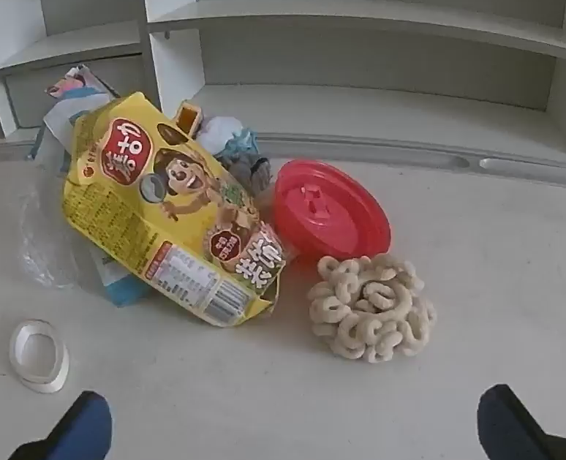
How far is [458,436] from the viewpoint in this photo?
189 millimetres

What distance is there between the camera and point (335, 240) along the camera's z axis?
0.286 metres

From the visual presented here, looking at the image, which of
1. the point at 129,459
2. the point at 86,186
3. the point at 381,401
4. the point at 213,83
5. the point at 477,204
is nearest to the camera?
the point at 129,459

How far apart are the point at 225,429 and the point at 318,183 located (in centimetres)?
17.8

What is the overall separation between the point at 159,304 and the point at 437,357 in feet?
0.556

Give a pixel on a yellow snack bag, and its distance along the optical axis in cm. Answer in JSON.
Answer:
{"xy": [169, 216], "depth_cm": 23.5}

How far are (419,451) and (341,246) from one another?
138mm

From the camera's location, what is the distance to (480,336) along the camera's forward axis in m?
0.239

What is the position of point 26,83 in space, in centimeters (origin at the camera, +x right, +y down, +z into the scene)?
(-32.8, -19.5, 48.9)

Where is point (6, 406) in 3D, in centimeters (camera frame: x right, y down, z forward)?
(-16.0, 9.7, 20.8)

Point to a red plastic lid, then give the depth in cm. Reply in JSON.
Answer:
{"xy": [330, 213], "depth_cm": 30.3}

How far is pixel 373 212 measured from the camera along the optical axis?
309 mm

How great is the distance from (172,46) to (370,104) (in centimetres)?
24.0

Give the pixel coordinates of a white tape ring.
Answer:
(41, 352)

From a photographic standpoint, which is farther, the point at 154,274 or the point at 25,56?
the point at 25,56

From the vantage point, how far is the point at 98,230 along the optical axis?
0.242 meters

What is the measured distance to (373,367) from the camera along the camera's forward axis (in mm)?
227

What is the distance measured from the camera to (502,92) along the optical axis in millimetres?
521

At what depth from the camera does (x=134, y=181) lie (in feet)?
0.748
